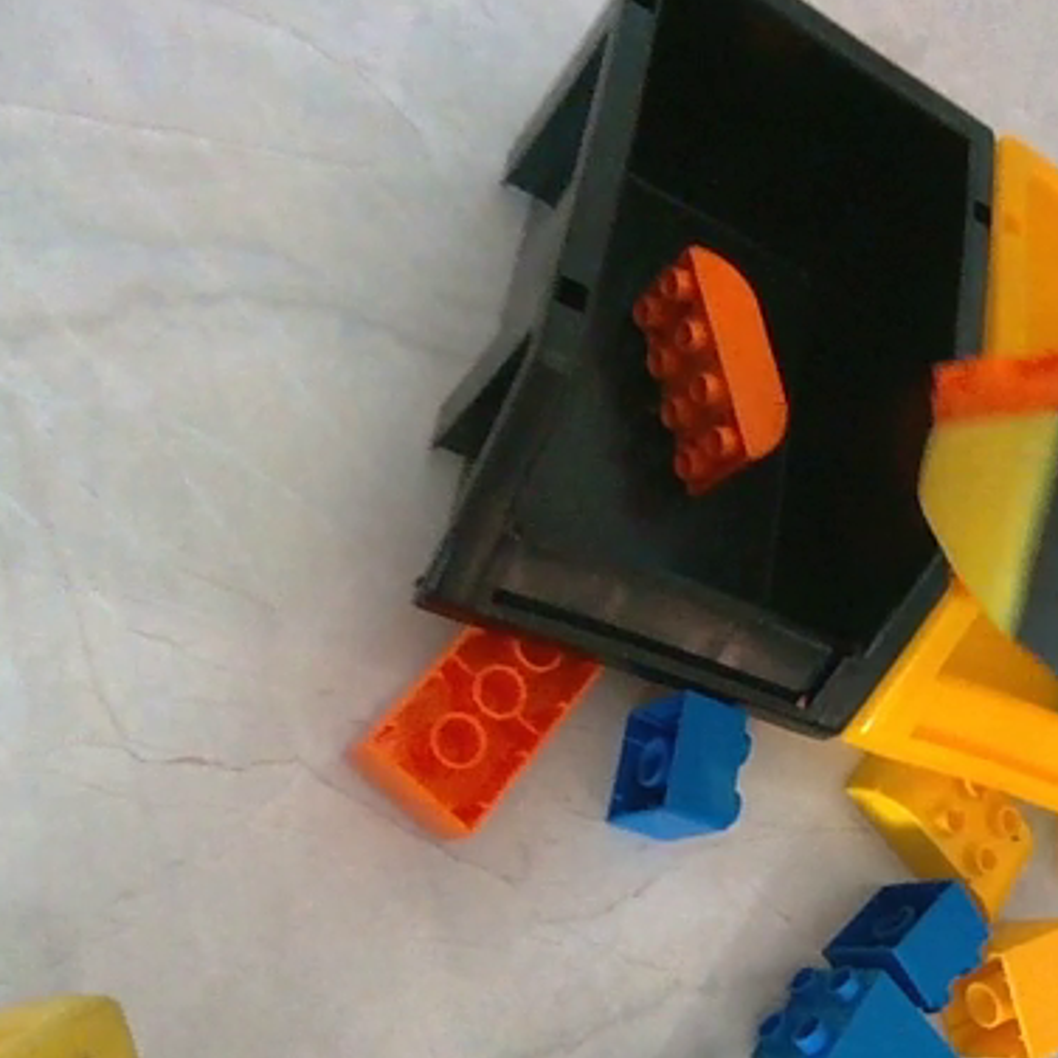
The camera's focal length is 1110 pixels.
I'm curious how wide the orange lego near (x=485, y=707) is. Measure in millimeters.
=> roughly 31 mm
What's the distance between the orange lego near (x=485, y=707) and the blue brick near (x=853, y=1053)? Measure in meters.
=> They're about 0.126 m apart.
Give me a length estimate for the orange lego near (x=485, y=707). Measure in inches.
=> Around 2.0 in long.
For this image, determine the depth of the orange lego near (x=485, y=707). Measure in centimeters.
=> Depth: 25.8 cm.
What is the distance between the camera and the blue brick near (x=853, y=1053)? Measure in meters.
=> Roughly 0.275 m.
